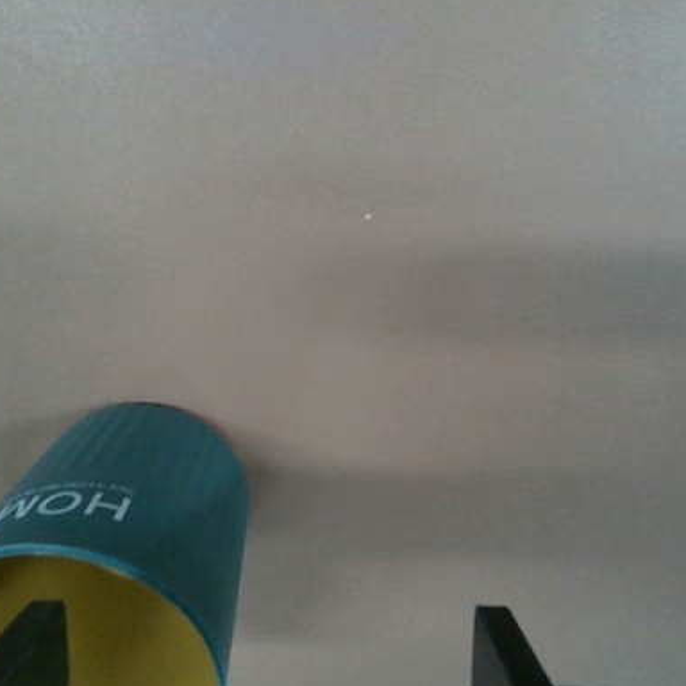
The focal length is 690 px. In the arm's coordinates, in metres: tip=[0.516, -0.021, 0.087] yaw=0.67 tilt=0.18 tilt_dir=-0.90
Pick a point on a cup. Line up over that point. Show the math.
Cup: pixel (111, 517)
Where the gripper would land: (289, 454)
Offset right in the image ≈ -0.044 m
Offset up in the image ≈ 0.016 m (measured in the arm's xy plane; from this camera angle, the point appears below the landing spot)
Image right, in the arm's axes = (cos(yaw), sin(yaw)) = (cos(0.67), sin(0.67)) = (0.784, 0.621)
Image up, in the arm's axes = (-sin(yaw), cos(yaw)) = (-0.621, 0.784)
Move = offset right × image right + offset up × image up = -0.044 × (0.784, 0.621) + 0.016 × (-0.621, 0.784) = (-0.044, -0.015) m
Target = tip + move = (0.516, -0.021) + (-0.044, -0.015) = (0.472, -0.036) m
Length of the move = √((-0.044)² + (-0.015)²) = 0.046 m
Lined up before moving (within 0.02 m)? 0.046 ≥ 0.02, so no
